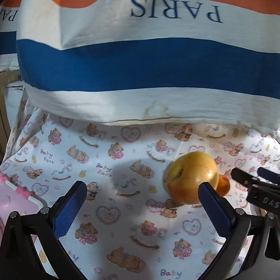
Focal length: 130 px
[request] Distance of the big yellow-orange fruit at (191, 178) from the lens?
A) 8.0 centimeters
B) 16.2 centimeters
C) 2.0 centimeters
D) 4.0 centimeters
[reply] B)
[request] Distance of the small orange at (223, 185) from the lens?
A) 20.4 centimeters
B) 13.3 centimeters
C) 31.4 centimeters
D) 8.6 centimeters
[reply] A)
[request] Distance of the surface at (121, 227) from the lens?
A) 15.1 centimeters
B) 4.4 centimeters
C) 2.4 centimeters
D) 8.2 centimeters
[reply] A)
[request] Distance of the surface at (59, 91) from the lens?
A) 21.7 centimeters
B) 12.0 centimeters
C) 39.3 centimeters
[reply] B)
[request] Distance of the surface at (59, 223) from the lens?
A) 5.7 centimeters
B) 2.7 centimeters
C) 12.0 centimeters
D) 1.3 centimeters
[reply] A)
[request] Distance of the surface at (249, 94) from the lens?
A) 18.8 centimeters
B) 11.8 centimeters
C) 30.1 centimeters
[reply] B)
